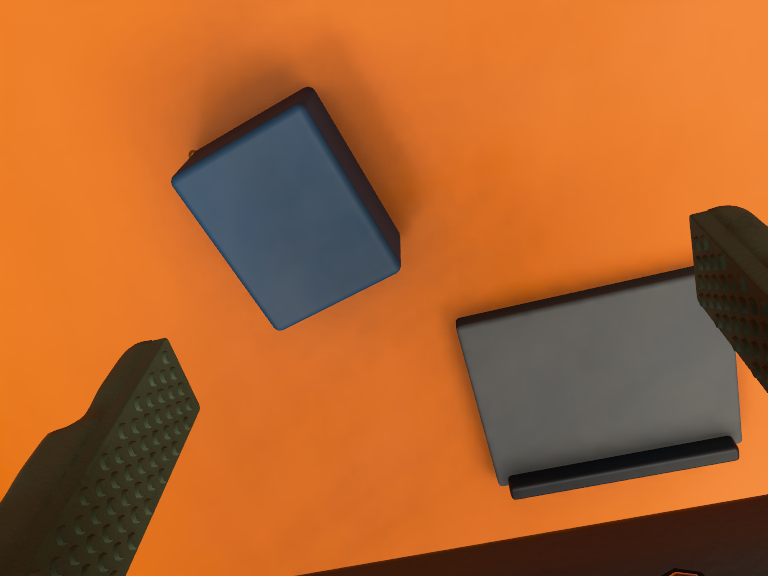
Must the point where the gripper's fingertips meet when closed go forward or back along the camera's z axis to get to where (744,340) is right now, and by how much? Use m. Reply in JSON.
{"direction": "back", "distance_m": 0.030}

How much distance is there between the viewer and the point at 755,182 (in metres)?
0.272

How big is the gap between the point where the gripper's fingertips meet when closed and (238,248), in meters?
0.122

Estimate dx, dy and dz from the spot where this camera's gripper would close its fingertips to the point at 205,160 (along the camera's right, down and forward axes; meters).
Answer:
(-0.069, -0.050, 0.091)

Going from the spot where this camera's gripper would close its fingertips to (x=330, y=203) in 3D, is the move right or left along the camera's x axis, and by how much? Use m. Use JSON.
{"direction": "left", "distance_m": 0.027}

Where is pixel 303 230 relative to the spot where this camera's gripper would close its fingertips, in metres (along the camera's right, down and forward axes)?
(-0.037, -0.027, 0.100)

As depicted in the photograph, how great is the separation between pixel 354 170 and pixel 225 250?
0.055 m

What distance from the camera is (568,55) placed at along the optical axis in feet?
0.831

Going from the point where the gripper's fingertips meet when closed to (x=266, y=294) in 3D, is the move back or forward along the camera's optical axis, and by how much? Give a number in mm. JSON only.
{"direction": "forward", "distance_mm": 112}

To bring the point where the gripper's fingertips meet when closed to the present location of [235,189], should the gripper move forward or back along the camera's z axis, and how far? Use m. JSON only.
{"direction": "forward", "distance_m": 0.094}

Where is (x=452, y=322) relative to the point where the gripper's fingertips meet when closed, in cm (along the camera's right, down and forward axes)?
(2.1, 0.8, 15.3)

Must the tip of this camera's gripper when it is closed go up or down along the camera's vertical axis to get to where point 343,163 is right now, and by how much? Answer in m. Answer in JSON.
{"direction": "up", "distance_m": 0.050}

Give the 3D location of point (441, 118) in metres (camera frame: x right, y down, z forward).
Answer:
(0.021, -0.063, 0.265)

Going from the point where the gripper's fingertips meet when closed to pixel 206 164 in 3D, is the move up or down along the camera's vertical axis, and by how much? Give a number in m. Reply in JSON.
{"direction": "up", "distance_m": 0.048}

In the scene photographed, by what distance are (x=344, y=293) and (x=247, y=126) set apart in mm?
69

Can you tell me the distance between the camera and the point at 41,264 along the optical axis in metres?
0.300

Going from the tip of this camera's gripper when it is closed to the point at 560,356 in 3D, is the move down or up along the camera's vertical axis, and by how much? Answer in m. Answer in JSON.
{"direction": "down", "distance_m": 0.022}

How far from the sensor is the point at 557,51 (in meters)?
0.253

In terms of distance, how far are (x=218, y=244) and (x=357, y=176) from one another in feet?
0.183

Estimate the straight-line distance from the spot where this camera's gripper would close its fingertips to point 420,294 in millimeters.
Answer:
147
